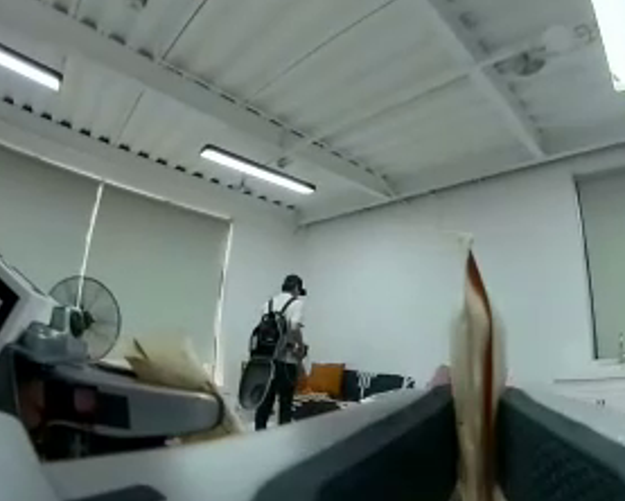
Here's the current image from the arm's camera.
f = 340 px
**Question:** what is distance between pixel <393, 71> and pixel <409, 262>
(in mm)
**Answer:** Roughly 2251 mm.

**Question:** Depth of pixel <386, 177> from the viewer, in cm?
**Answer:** Roughly 399.3 cm.

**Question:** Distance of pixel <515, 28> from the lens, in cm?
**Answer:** Roughly 155.2 cm.

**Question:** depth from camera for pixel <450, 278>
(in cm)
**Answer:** Roughly 339.1 cm.

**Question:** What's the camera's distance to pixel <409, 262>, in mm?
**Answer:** Roughly 3865 mm.

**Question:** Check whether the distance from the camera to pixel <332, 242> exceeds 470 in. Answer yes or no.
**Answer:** No.

